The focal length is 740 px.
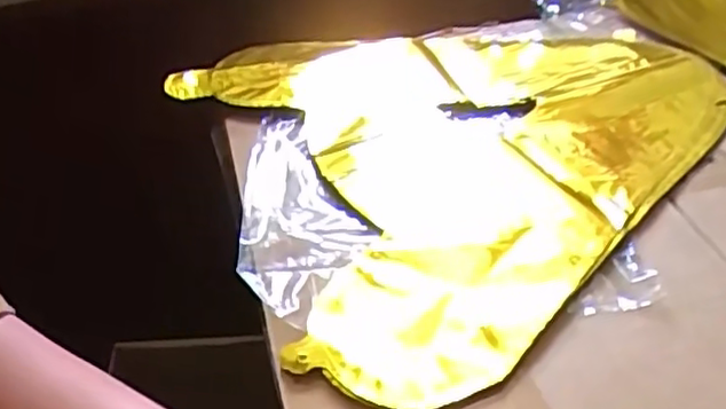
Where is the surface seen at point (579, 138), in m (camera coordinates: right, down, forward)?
(0.147, -0.045, 0.512)

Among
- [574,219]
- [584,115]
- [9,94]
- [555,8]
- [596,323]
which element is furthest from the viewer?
[9,94]

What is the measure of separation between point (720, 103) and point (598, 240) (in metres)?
0.19

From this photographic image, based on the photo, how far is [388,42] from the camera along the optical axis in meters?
0.65

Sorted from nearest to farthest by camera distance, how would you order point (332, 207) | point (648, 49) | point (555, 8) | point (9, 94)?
point (332, 207) < point (648, 49) < point (555, 8) < point (9, 94)

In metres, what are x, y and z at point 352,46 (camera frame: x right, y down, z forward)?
(-0.010, -0.141, 0.655)

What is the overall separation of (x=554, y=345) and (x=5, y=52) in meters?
0.83

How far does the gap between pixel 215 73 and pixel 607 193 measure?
1.139 ft

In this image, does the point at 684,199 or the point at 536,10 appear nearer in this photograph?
the point at 684,199

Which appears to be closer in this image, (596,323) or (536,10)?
(596,323)

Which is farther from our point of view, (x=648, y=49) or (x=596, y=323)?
(x=648, y=49)

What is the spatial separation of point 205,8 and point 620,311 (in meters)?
0.69

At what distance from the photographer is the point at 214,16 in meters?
0.95

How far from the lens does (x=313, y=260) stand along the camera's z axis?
0.45m

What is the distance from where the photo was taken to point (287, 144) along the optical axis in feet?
1.78

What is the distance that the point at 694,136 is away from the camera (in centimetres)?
51.3

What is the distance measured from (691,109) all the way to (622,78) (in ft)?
0.20

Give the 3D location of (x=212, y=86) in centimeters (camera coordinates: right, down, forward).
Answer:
(-13.3, -10.4, 63.9)

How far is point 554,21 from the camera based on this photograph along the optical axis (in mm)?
681

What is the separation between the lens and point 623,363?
14.53 inches

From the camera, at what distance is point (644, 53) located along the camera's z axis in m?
0.60

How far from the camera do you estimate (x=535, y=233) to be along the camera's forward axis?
439 millimetres

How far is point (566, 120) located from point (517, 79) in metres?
0.07
